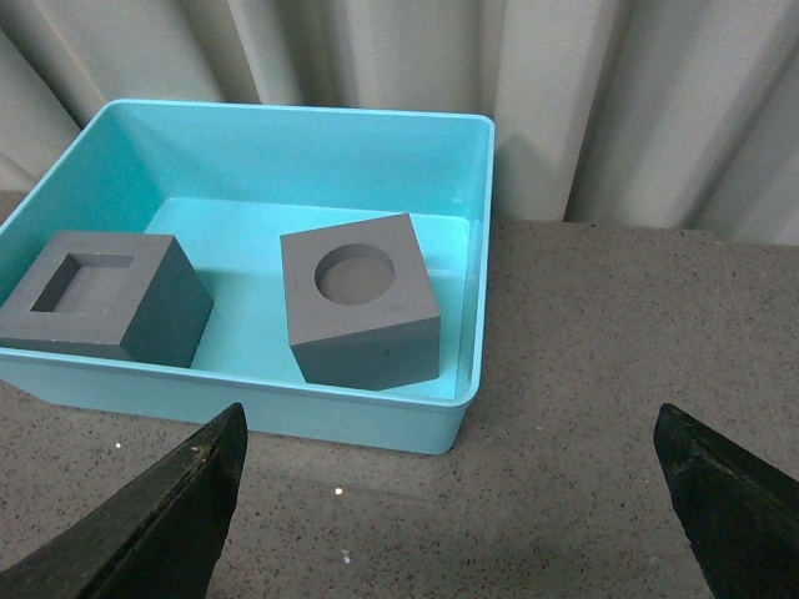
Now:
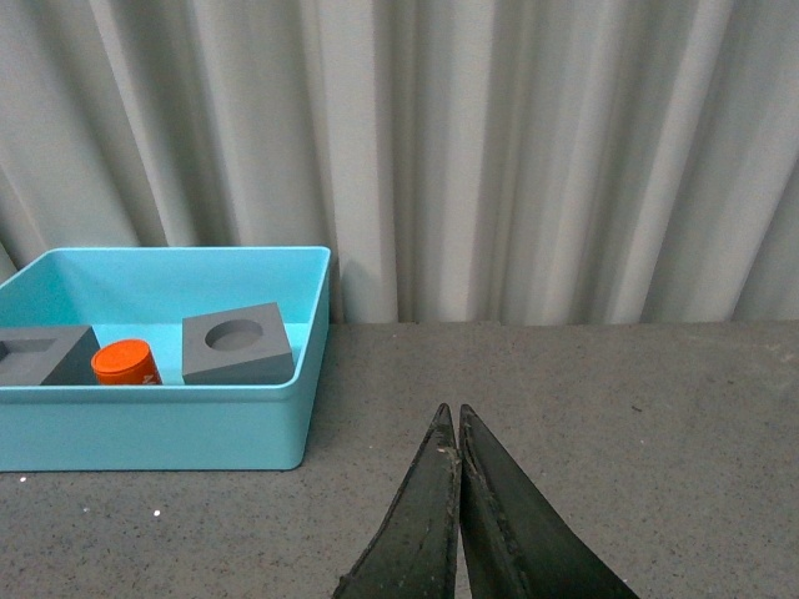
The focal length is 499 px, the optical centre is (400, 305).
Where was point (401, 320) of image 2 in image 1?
[568, 218]
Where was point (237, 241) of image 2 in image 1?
[354, 96]
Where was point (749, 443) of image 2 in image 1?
out of view
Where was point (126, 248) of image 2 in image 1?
[207, 104]
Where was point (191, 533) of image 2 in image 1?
[323, 533]
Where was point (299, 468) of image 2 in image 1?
[449, 453]
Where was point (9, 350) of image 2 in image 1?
[80, 263]
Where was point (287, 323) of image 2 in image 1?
[417, 213]
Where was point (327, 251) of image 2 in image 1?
[489, 123]
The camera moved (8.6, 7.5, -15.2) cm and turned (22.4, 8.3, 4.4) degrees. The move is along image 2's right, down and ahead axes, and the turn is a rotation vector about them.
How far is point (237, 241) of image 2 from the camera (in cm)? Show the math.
Same point in image 1: (354, 96)
Lens distortion: small
Corrected for the turn = (354, 96) rotated by (-22.4, -8.3, -4.4) degrees = (277, 306)
Disparity in y = 306 - 241 = 65 px
Pixels from centre = 306 - 305 = 1 px
Depth = (focal length * move down - pixels from centre * move ahead) / disparity = (499 * 7.5 - 1 * (-15.2)) / 65 = (3742.5 - (-15.2)) / 65 = 3757.7 / 65 = 57.8 cm
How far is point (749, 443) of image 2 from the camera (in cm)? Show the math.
Same point in image 1: out of view, so can't triangulate
Depth by eye ≈ 44.3 cm
